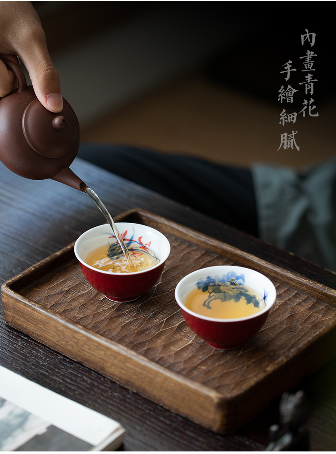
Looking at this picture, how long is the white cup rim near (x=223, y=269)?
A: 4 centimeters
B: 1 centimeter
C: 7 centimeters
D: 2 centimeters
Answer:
C
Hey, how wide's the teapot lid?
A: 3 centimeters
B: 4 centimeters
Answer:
B
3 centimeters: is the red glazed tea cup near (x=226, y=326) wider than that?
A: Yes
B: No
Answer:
A
